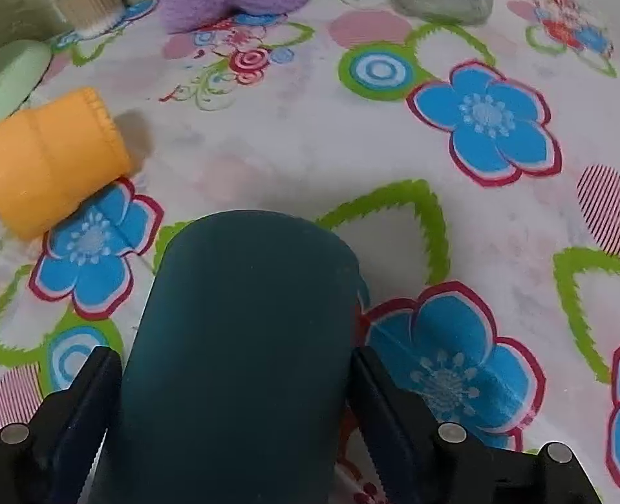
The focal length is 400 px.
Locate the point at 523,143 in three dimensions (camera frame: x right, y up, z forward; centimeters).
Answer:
(11.4, 5.4, 18.1)

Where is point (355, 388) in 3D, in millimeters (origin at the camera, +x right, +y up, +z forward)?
(14, -37, 106)

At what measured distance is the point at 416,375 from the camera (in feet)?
0.448

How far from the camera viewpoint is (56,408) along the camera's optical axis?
0.071 m

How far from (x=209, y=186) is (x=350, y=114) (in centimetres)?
8.3

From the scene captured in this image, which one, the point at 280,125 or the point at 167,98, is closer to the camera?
the point at 280,125

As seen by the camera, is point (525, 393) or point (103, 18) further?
point (103, 18)

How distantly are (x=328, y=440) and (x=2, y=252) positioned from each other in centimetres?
21.4

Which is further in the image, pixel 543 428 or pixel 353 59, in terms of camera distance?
pixel 353 59

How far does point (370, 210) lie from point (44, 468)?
0.494 feet

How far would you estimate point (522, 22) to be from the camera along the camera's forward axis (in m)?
0.238

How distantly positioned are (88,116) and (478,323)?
0.624ft

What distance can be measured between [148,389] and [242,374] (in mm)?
23

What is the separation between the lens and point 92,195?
0.195 m

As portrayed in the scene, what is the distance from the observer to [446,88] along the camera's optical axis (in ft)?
0.672

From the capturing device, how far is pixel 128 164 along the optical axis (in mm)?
182

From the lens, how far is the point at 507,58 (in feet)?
0.707

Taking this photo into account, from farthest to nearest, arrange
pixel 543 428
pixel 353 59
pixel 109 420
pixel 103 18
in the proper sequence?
pixel 103 18 > pixel 353 59 > pixel 543 428 > pixel 109 420

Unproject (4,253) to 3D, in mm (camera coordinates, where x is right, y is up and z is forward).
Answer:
(-178, -1, 185)

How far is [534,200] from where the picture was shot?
16.5 centimetres

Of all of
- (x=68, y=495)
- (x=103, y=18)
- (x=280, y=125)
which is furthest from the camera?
(x=103, y=18)

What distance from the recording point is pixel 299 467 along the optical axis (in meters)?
0.083

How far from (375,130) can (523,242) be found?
3.55 inches
